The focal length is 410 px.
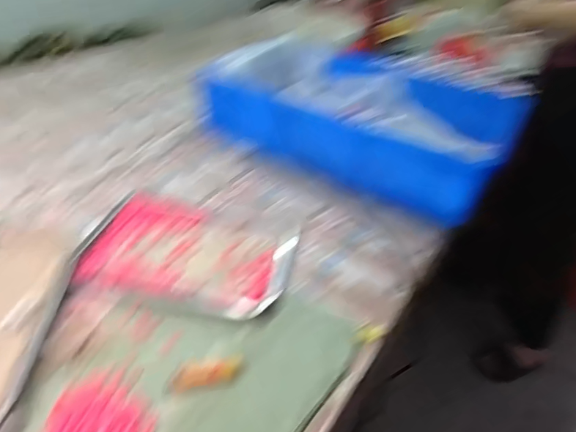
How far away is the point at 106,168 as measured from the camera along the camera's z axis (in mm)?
844

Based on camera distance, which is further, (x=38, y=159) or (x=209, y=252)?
(x=38, y=159)

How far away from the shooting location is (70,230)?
66.9 cm

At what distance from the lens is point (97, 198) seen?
73.7 cm

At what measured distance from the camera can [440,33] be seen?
4.746 ft

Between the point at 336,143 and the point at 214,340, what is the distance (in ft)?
1.44

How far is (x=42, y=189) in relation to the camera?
737 millimetres

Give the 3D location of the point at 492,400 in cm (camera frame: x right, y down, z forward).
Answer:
(57.4, 51.8, 115.3)

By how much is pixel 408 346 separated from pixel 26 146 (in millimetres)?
1051

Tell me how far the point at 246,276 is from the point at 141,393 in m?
0.22

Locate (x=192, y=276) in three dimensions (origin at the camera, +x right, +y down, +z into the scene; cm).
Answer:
(-14.3, 9.1, 61.5)

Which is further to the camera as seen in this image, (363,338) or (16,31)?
(16,31)

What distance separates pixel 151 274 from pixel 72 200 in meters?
0.24

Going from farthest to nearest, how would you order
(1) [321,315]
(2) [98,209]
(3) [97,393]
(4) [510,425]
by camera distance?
(4) [510,425]
(2) [98,209]
(1) [321,315]
(3) [97,393]

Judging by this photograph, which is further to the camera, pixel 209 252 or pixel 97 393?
pixel 209 252

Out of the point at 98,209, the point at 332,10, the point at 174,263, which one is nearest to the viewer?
the point at 174,263

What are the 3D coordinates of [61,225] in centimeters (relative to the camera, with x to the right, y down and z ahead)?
(-37.0, 1.5, 67.1)

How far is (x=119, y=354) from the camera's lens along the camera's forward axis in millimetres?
508

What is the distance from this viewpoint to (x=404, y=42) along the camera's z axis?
1.49 m

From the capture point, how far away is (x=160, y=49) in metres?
1.54

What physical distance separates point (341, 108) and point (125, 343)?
756 mm

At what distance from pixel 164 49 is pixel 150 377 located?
137.3 cm

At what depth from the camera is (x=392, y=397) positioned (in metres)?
1.17
